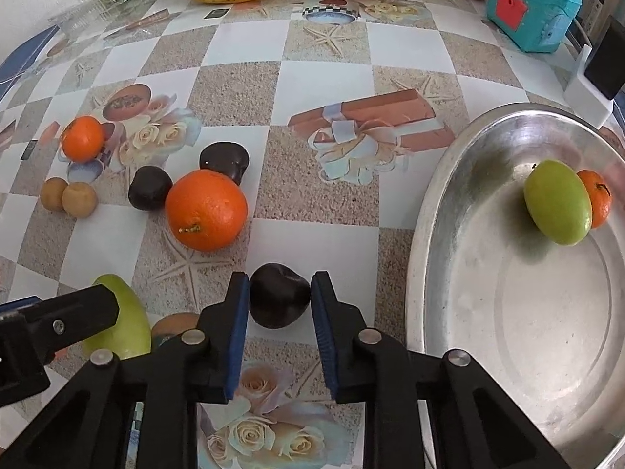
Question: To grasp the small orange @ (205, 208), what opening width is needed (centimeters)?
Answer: about 3.8 cm

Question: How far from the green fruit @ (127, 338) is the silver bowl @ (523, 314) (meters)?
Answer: about 0.199 m

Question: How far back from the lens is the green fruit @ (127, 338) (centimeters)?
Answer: about 11.5 cm

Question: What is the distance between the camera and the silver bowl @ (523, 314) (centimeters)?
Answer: about 11.1 cm

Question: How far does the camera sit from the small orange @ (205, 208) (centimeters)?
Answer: about 12.9 cm

